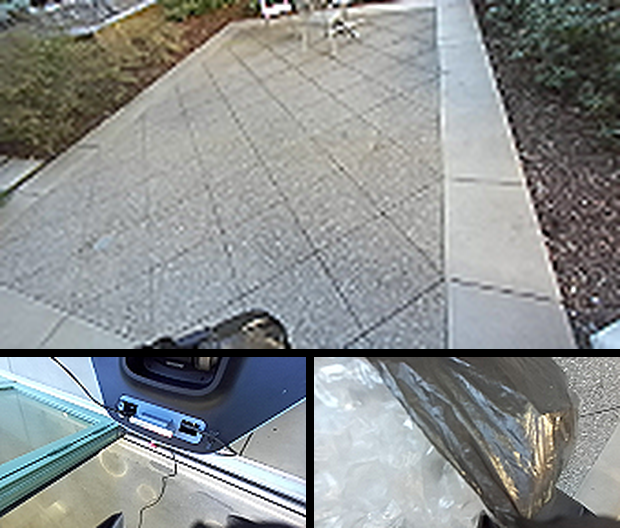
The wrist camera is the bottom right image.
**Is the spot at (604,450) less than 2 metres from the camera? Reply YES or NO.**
YES.

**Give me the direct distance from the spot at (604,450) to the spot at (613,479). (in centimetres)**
20.5 centimetres.

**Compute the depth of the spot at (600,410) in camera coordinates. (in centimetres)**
98.9 centimetres.

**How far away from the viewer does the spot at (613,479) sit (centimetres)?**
104.3 centimetres.

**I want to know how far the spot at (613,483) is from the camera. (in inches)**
41.2 inches.

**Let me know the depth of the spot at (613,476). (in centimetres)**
104.1 centimetres.

